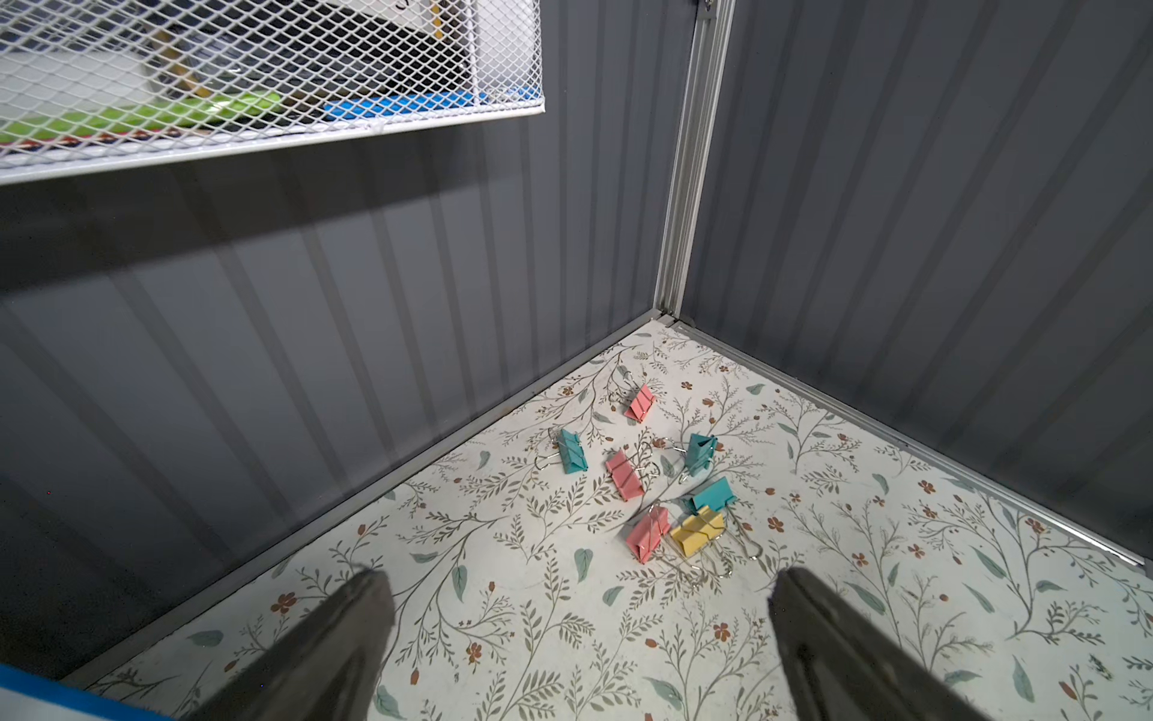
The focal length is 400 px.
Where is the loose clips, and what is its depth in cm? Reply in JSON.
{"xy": [623, 475], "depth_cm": 45.2}
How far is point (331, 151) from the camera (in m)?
0.315
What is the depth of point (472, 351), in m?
0.510
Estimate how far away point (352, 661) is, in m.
0.081
